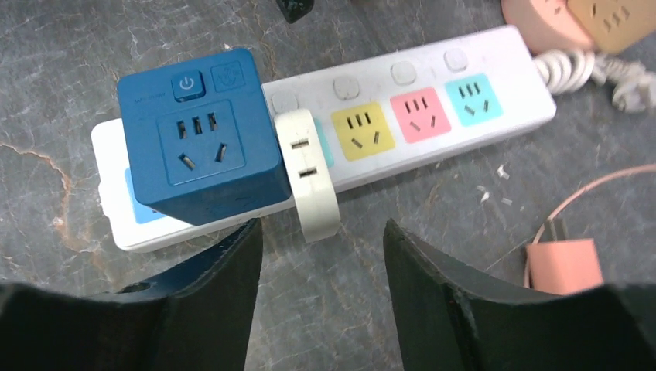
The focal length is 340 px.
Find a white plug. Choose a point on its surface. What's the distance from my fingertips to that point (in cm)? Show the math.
Where the fingertips would meet: pixel (322, 224), depth ≈ 15.0 cm
White plug: pixel (310, 182), depth ≈ 13.5 cm
Forward = object depth - fingertip depth = 13.5 - 15.0 = -1.5 cm
Right of the fingertips ≈ -0.5 cm
Down from the fingertips ≈ -1.9 cm
Straight-line distance = √(forward² + right² + down²) = √((-1.5)² + (-0.5)² + (-1.9)²) = 2.5 cm
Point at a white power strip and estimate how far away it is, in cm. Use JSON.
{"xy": [411, 106], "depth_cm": 22.2}
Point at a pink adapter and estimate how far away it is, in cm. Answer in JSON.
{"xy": [552, 31], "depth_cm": 25.5}
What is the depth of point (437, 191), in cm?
24.4
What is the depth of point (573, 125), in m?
0.272
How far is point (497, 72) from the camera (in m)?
0.237
